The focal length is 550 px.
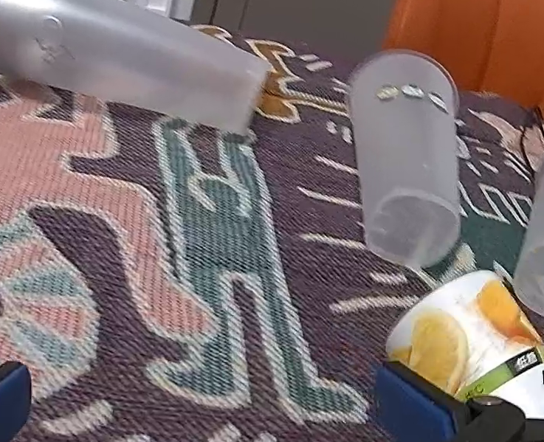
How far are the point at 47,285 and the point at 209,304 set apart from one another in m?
0.074

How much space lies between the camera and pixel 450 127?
34.5cm

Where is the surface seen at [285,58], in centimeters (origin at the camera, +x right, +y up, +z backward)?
(1.5, 15.7, -51.6)

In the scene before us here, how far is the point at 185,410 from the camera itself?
200mm

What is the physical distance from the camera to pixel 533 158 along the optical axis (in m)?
0.508

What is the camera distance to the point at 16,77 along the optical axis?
33.6 cm

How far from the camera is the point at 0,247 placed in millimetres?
233

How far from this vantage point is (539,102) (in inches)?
35.29

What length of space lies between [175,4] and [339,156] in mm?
1441

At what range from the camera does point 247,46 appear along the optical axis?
1.670 feet

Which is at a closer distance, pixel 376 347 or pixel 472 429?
pixel 472 429

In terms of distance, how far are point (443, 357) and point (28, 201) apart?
0.674ft

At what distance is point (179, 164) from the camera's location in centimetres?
32.2

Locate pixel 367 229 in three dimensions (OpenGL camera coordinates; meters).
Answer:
(0.053, -0.005, -0.302)

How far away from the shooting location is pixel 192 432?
19.4cm

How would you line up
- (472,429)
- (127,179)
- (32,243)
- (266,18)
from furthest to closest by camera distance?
(266,18), (127,179), (32,243), (472,429)

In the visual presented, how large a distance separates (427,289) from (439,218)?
0.044 metres

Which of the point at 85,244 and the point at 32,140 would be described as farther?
the point at 32,140

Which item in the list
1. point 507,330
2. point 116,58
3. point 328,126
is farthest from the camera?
point 328,126

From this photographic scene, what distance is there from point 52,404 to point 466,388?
15.4 centimetres

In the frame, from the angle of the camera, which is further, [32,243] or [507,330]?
[32,243]

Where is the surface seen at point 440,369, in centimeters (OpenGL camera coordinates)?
(6.7, -5.7, -20.2)

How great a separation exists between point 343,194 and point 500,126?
0.982ft
